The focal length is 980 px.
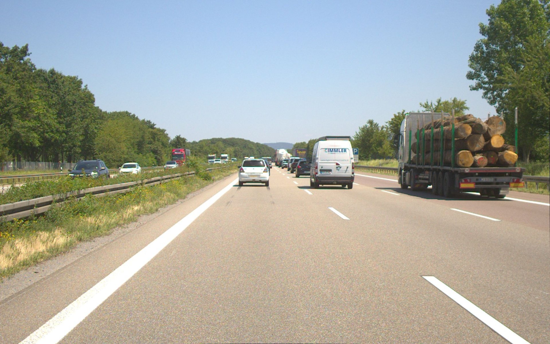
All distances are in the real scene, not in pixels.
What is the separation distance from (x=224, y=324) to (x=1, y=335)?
196cm

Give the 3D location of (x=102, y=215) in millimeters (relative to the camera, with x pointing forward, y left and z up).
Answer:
(22694, 3938, -1068)

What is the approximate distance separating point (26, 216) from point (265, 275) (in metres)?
6.11

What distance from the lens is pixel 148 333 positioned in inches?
335

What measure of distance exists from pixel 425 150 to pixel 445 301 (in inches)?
1511

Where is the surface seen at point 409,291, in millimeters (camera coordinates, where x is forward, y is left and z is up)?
(11295, -1570, -1411)

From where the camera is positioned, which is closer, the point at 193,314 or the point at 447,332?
the point at 447,332

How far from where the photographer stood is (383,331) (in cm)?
871

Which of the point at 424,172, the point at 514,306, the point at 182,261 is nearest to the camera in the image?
the point at 514,306

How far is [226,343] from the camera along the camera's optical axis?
8111 millimetres

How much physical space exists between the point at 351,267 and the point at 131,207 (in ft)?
44.7

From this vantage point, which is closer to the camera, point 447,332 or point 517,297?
point 447,332

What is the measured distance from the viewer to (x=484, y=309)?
10001 millimetres

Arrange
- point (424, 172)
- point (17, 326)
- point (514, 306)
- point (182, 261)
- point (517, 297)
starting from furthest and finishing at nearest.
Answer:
point (424, 172) > point (182, 261) > point (517, 297) > point (514, 306) > point (17, 326)

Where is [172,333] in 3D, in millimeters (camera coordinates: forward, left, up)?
(8514, 874, -1423)

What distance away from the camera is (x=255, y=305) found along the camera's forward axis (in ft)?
33.5

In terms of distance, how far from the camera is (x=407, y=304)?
10318mm

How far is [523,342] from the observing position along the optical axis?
826 centimetres

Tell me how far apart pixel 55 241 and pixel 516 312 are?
8888 millimetres

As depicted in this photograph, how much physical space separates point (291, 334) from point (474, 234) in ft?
39.2

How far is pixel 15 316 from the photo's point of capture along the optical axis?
951 cm

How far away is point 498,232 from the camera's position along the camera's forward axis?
67.9ft

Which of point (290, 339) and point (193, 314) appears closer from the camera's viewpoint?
point (290, 339)
